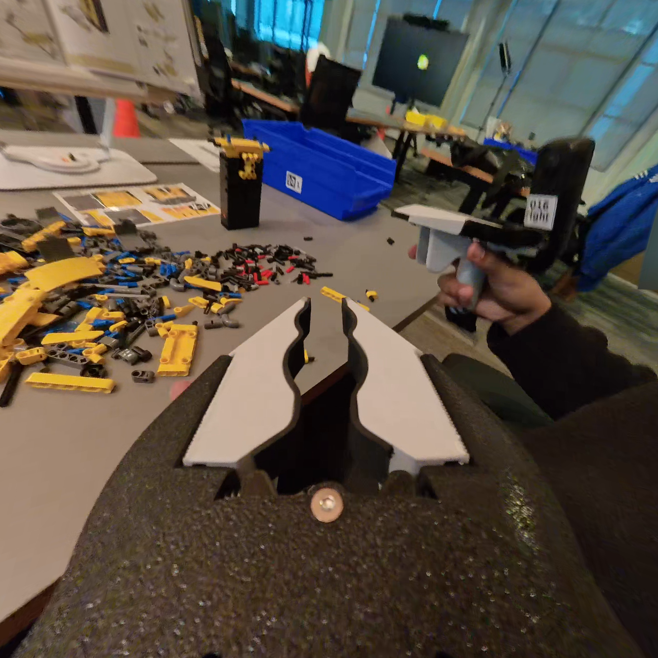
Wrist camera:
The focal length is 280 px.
Along the viewing axis, the blue plastic bin at (320,171) lies beyond the printed paper sheet at (135,203) by 102mm.
The camera's distance to pixel (507,184) comes out to 1335mm.
The range from the camera to pixel (610,439) is 182mm.
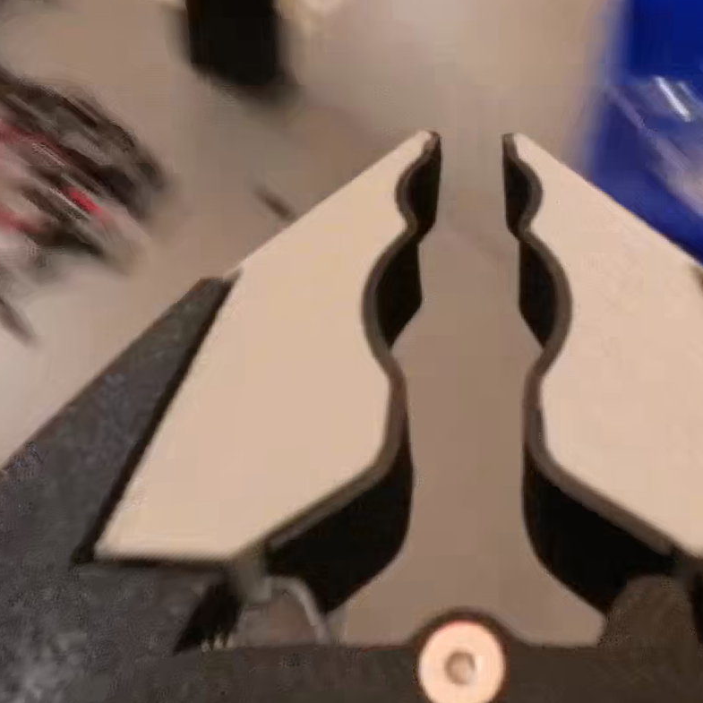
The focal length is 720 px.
Along the viewing axis, pixel (516,73) lies beyond pixel (158,412) by 294mm.
The camera's distance to pixel (202,139) comes out to 338mm.
The range from the camera to pixel (482,246) is 301mm.
